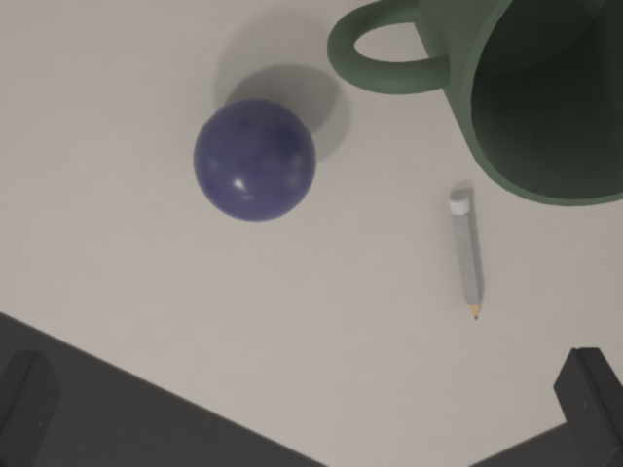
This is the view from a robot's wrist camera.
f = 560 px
1. How far away from the viewer does the ball @ (254, 160) sit (metres)? Reply in plain English.
Roughly 0.231 metres from the viewpoint.
2. Give me the range from the camera to point (331, 215). I need it in metres. Reply in plain English.
It's roughly 0.316 metres from the lens.
3. From the camera's point of view, is the mug @ (518, 88) more than 0.4 metres away? (yes/no)
no
4. What is the depth value of point (404, 197) (metres)? Reply in plain English.
It's 0.309 metres away.
5. i need the depth for point (49, 47)
I need it in metres. Reply in plain English.
Its depth is about 0.252 metres.
6. From where this photo was taken, how far away is point (339, 416) (metres)? Reply in plain English.
The camera is 0.448 metres from point (339, 416).
7. how far apart the mug @ (518, 88) and point (339, 416)
I need it in metres. Reply in plain English.
Best guess: 0.300 metres.
